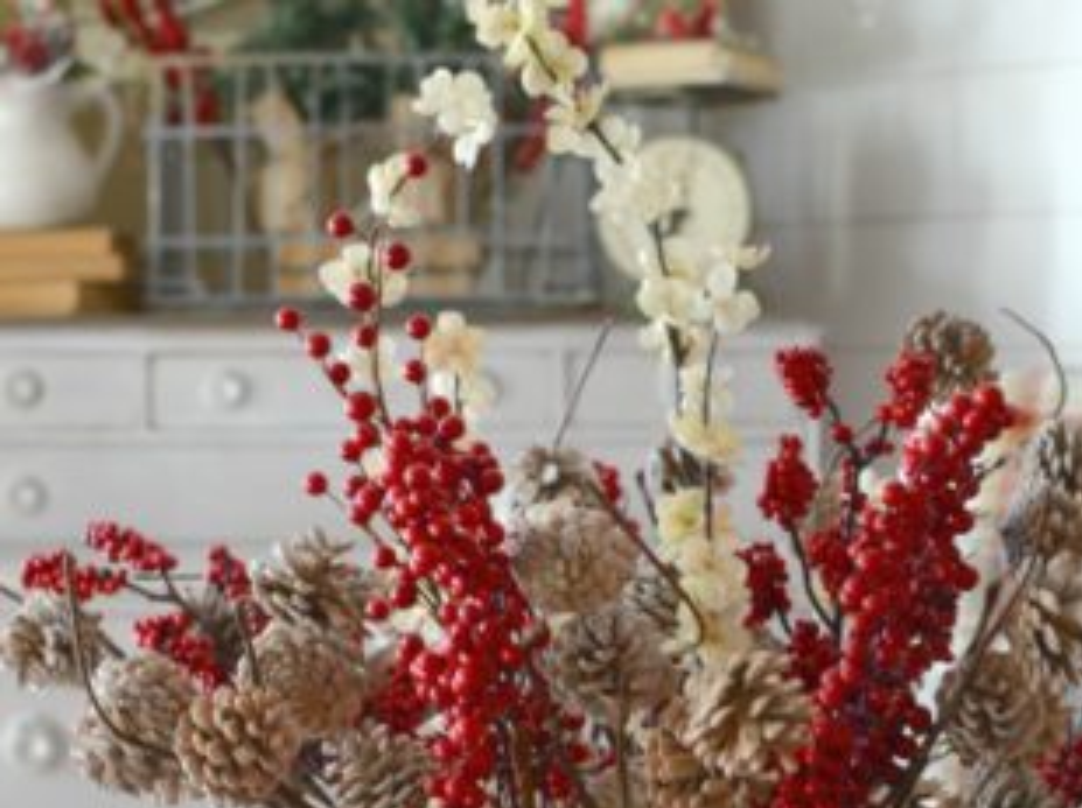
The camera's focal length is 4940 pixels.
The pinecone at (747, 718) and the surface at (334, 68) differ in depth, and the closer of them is the pinecone at (747, 718).
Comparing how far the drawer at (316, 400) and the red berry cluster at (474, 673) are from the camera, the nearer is the red berry cluster.
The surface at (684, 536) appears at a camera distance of 211 centimetres.
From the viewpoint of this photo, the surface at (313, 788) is 219 centimetres away.
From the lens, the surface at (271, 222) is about 522 centimetres away.
